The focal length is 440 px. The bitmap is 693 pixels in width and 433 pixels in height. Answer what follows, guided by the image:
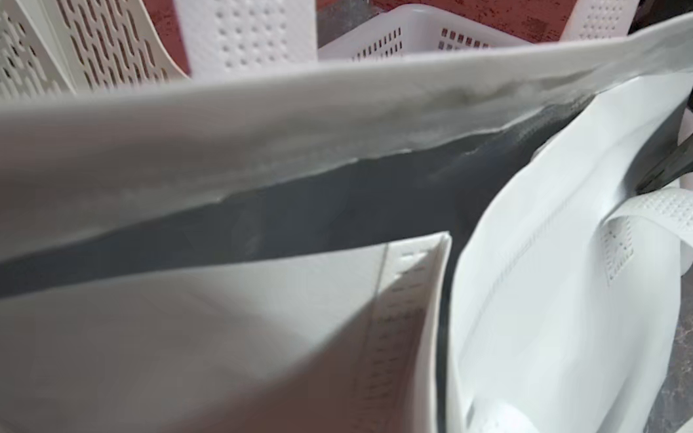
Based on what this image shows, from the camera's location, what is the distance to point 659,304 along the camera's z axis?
0.18m

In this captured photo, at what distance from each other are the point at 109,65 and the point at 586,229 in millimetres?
457

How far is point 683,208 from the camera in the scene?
0.428ft

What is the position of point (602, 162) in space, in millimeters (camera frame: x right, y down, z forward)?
(78, -16, 124)

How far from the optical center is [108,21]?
0.43m

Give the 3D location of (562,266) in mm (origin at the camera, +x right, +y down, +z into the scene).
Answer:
(66, 14, 125)

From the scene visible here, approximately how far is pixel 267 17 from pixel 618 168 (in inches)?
4.56

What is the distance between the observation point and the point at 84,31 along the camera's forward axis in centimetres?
45.1

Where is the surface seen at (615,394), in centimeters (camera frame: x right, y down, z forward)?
(11.7, 7.3, 17.2)

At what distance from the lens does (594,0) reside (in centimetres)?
12.0

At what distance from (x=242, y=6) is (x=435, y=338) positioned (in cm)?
5.9

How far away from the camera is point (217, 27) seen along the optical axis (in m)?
0.08

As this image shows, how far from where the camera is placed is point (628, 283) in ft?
0.52

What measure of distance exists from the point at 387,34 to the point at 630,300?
0.40m

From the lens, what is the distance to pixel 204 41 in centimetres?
7.7

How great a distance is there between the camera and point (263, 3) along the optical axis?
77mm
